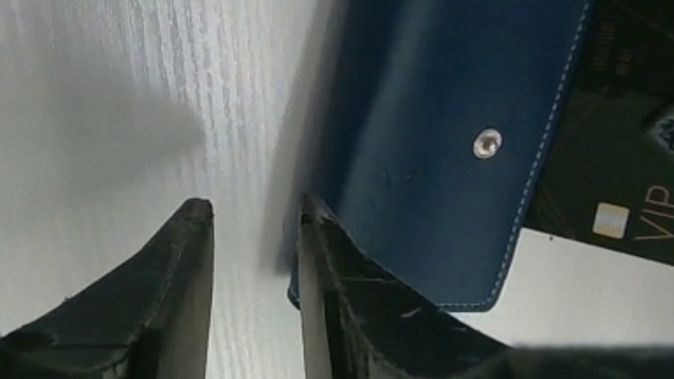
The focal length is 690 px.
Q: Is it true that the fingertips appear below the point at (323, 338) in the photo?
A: No.
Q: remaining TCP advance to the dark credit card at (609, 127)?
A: Around 1.9 in to go.
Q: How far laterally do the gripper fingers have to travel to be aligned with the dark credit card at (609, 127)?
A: 4.1 in right, more or less.
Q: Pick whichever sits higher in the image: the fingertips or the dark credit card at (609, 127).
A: The dark credit card at (609, 127) is higher in the image.
